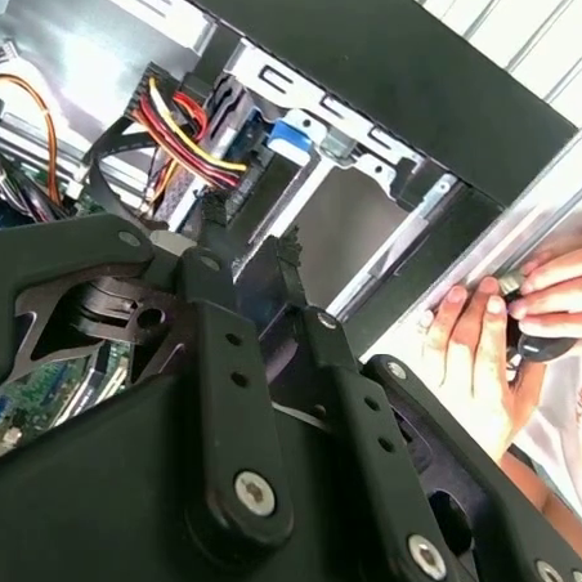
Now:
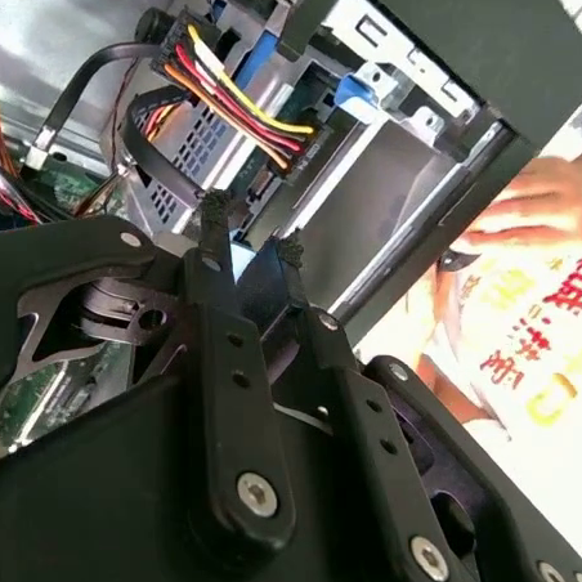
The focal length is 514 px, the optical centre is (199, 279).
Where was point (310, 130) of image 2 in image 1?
[244, 168]
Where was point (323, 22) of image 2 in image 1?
[225, 70]
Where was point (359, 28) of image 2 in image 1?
[263, 76]
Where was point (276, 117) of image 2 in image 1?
[222, 157]
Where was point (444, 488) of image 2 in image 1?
on the gripper
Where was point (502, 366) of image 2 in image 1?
out of view
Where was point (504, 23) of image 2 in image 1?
[419, 75]
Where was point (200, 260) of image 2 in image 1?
on the gripper
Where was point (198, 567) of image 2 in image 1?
on the gripper
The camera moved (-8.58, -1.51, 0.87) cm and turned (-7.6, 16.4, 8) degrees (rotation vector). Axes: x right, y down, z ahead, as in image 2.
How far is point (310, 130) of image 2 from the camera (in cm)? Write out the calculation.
Same point in image 1: (244, 168)
Lens distortion: small
Without the rotation = (244, 168) rotated by (7.6, -16.4, -8) degrees = (72, 96)
Shift in x = 72 - 310 = -238 px
Pixels from centre = 72 - 199 = -127 px
Depth = (focal length * move right - pixels from centre * move ahead) / shift = (514 * (-8.58) - (-127) * 0.87) / (-238) = (-4410.12 - (-110.49)) / (-238) = -4299.63 / (-238) = 18.1 cm
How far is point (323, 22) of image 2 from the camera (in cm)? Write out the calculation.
Same point in image 1: (225, 70)
Lens distortion: small
Without the rotation = (225, 70) rotated by (7.6, -16.4, -8) degrees = (34, -15)
Shift in x = 34 - 323 = -289 px
Pixels from centre = 34 - 199 = -165 px
Depth = (focal length * move right - pixels from centre * move ahead) / shift = (514 * (-8.58) - (-165) * 0.87) / (-289) = (-4410.12 - (-143.55)) / (-289) = -4266.57 / (-289) = 14.8 cm
